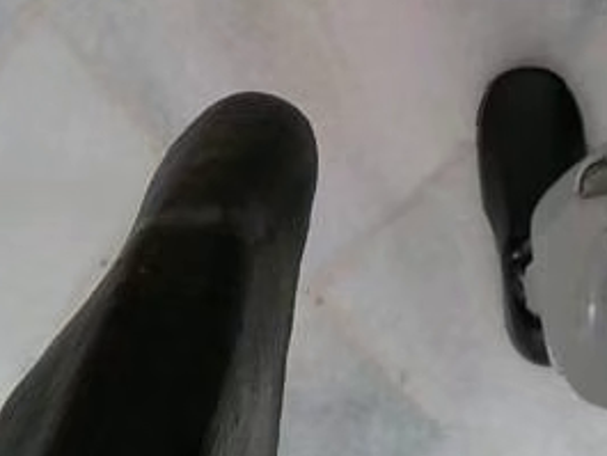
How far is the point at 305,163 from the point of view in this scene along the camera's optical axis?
10.5cm

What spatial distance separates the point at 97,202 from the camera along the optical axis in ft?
2.201

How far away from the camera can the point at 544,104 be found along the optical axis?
59.3cm

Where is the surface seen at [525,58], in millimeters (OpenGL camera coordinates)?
(147, 113, -605)

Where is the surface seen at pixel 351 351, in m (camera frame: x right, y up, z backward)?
(0.034, -0.085, -0.660)

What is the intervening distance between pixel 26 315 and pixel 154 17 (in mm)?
229

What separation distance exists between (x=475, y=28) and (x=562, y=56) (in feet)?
0.201

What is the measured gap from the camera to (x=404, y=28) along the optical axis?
615 millimetres

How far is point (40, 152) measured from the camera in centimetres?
67.1

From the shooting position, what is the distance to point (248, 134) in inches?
3.87

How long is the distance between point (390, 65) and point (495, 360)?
0.215 metres

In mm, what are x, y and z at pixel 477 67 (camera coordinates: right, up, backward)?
(116, 107, -612)

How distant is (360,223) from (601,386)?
357 millimetres

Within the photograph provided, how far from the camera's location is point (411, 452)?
26.22 inches

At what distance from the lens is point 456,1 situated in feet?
1.988

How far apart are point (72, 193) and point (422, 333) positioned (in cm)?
26.1

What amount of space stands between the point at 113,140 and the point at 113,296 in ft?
1.985

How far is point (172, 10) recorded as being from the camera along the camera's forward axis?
0.638 metres
